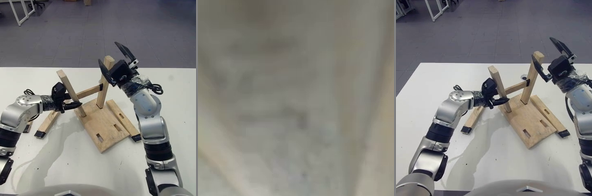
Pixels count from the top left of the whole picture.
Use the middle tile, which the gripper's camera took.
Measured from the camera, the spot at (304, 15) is 3 centimeters away.
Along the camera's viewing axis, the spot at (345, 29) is 4 centimeters out.
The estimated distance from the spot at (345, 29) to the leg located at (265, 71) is 1 centimeter.
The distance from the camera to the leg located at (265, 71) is 4 centimeters.
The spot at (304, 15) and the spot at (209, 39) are 1 centimeter apart.
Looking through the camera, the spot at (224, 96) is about 4 centimeters away.
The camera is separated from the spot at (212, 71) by 4 centimeters.
